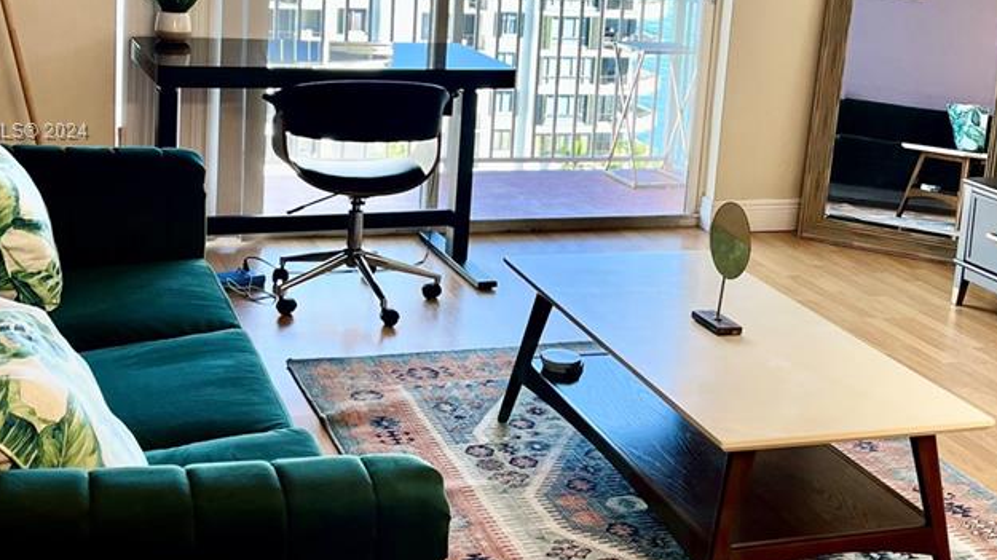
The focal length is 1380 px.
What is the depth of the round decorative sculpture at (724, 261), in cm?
328.1
